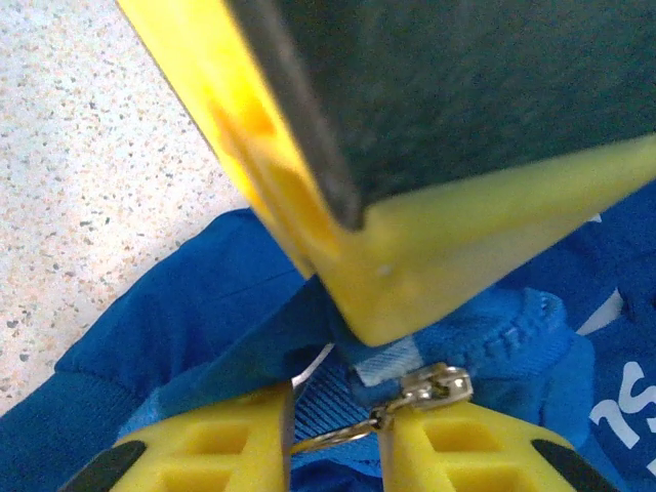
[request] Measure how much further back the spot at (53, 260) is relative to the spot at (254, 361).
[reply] 12.2 cm
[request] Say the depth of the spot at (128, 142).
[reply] 23.9 cm
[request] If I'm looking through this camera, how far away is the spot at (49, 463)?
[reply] 12.5 cm
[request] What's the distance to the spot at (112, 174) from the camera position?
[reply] 22.5 cm
